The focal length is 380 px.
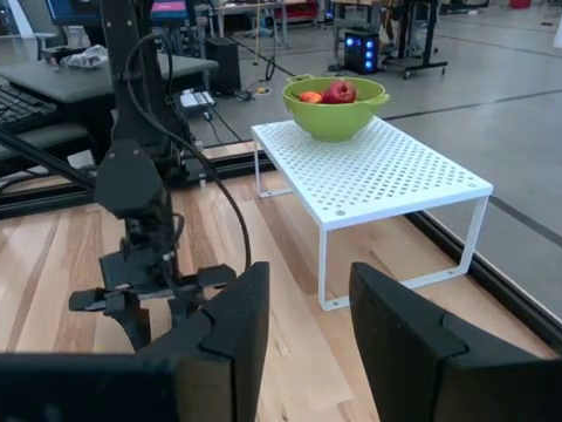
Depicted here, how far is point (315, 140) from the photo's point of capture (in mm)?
591

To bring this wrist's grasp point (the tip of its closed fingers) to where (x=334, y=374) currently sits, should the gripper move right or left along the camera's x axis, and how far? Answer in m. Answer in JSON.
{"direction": "right", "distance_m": 0.047}

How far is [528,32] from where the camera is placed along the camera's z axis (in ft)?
20.334

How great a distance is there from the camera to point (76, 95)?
88.6cm

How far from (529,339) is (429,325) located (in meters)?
0.458

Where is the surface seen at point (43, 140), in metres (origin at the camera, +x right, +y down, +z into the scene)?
(-0.549, -0.164, 0.864)

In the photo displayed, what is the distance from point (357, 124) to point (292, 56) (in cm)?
501.2

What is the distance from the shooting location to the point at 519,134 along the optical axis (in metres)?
3.287

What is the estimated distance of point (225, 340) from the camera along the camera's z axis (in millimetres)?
62

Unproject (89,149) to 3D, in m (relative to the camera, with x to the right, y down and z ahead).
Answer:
(-0.480, -0.154, 0.940)

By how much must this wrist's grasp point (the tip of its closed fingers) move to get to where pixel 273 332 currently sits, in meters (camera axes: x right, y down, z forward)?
(-0.018, 0.125, 0.341)

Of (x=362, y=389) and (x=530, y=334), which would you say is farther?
(x=530, y=334)

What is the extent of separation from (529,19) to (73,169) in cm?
846.3

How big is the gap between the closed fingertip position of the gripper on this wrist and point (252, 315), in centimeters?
4.0

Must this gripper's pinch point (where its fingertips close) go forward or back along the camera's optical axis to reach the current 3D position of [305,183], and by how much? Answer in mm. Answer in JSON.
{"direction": "forward", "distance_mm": 366}

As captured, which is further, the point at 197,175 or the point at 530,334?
the point at 197,175

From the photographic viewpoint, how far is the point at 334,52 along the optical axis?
17.121 feet

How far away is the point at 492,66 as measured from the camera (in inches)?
202.48

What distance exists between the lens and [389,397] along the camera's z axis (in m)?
0.078

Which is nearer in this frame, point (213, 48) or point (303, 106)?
point (303, 106)

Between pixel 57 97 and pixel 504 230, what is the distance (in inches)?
87.66

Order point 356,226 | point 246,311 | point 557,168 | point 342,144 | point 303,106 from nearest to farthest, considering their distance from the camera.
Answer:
point 246,311, point 303,106, point 342,144, point 356,226, point 557,168

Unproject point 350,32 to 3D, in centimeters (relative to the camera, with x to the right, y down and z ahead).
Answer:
(83.0, -213.4, 452.2)

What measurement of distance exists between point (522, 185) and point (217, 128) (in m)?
2.357

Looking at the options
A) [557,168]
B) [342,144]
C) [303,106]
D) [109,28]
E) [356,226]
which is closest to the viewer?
[109,28]

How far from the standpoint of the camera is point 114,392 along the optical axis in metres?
0.035

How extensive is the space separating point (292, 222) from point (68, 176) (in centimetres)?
42.0
